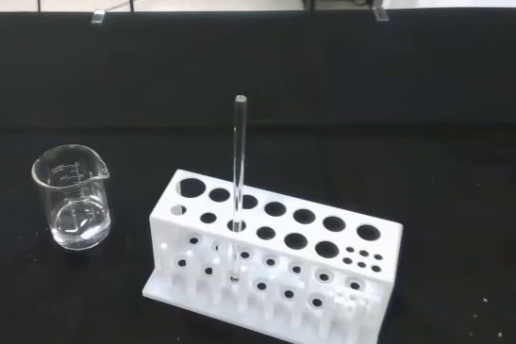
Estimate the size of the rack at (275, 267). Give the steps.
Physical span ~ 22.9 cm
Edge pixels: (149, 220), (390, 297)
Span in the image = sqrt((390 - 149)**2 + (297 - 220)**2) = 253 px
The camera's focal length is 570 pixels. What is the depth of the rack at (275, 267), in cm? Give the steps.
Depth = focal length * physical span / span in the image = 570 * 22.9 / 253 = 51.6 cm
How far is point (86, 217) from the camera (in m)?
0.611
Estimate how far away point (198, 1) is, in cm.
269.8
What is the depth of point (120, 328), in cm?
55.9
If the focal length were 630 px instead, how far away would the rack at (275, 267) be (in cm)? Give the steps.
Depth = focal length * physical span / span in the image = 630 * 22.9 / 253 = 57.0 cm
